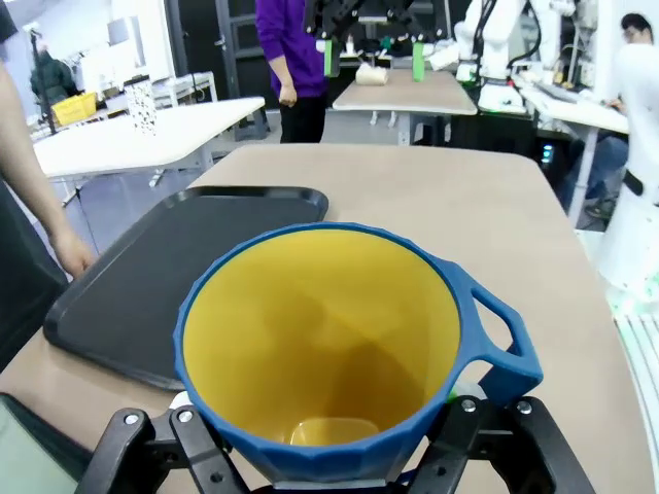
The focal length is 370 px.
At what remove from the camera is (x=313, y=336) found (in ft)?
0.498

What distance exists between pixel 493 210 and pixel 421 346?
397 mm

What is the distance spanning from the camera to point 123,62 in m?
3.282

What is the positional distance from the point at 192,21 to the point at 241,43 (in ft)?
2.648

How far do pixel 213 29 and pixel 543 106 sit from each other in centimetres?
445.4

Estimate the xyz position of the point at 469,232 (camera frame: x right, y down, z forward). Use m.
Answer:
(0.170, -0.026, 0.428)

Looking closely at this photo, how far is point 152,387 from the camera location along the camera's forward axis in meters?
0.273

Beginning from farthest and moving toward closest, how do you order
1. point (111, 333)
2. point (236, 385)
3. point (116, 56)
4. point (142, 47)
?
point (142, 47)
point (116, 56)
point (111, 333)
point (236, 385)

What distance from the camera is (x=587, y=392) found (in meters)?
0.231

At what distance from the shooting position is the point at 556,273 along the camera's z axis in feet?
1.152

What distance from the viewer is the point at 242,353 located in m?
0.134

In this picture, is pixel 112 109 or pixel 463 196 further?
pixel 112 109

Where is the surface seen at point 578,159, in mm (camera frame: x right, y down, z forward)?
(1416, -538, 1735)

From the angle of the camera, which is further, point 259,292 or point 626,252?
point 626,252

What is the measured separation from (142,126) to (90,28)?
5.239m

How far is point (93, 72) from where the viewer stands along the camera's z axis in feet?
10.169

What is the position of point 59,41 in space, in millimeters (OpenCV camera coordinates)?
(-4132, -3260, 3952)

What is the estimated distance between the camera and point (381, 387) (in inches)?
6.14

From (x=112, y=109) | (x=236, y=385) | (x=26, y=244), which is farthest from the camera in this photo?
(x=112, y=109)

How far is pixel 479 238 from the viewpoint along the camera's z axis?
1.364ft

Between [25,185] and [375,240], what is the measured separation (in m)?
0.522

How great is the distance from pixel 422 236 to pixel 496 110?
130.9 centimetres

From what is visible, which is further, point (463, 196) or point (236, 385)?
point (463, 196)
